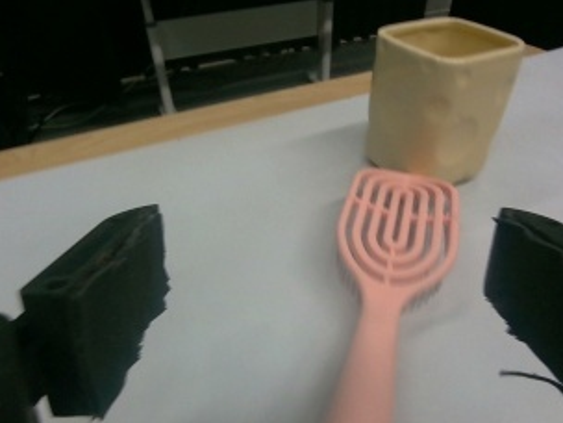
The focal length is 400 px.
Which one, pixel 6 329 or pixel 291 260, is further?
pixel 291 260

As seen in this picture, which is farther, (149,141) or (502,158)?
(149,141)

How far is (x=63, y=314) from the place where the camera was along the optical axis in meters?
0.063

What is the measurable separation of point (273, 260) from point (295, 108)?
0.852 ft

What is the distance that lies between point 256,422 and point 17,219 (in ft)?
0.821

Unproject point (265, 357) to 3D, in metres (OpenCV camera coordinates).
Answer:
(-0.009, 0.081, 0.222)

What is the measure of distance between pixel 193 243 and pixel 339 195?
0.123 m

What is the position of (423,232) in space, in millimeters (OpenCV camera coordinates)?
(88, 13, 249)

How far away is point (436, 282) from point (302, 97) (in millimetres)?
346

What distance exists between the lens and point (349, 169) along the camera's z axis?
358 millimetres

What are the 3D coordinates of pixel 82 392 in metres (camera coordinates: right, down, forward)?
(-0.033, 0.030, 0.066)

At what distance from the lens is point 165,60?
1.668 m

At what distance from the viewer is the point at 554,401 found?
198mm

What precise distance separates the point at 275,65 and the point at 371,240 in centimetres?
216.8

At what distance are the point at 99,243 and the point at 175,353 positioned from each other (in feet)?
0.545

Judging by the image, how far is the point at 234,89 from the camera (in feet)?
6.642

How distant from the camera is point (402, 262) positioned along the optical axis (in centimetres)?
23.4

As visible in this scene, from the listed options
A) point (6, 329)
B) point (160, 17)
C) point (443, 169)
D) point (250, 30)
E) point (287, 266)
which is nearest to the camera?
point (6, 329)

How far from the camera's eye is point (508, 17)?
3.263 ft

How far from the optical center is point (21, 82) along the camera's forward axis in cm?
157.3

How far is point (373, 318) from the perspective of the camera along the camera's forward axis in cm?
20.9

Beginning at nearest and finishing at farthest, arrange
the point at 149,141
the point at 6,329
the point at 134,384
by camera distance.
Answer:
the point at 6,329 < the point at 134,384 < the point at 149,141

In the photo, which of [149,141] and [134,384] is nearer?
[134,384]
